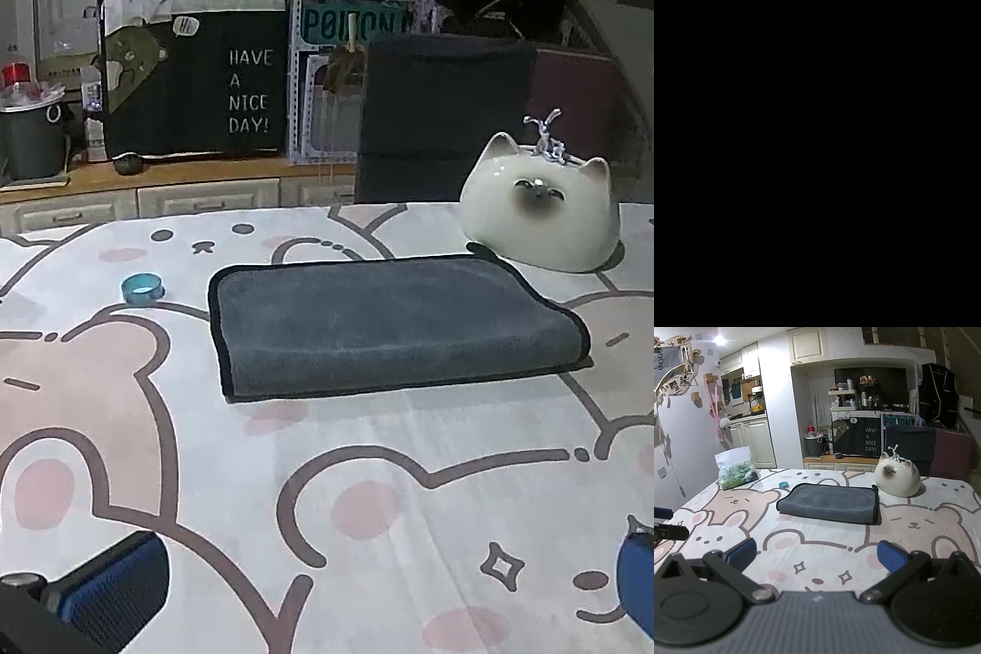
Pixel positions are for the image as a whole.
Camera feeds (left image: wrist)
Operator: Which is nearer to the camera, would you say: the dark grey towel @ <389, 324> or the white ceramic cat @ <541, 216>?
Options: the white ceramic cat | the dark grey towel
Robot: the dark grey towel
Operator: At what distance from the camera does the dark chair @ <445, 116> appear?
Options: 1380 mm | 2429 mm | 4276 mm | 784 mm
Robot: 1380 mm
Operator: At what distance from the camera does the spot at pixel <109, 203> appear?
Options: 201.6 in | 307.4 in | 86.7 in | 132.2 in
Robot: 86.7 in
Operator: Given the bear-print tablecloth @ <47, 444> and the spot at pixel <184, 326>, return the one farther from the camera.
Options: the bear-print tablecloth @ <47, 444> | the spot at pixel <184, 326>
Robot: the spot at pixel <184, 326>
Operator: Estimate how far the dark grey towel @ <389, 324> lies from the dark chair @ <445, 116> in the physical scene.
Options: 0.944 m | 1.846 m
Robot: 0.944 m
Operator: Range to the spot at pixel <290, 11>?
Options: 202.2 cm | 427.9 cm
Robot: 202.2 cm
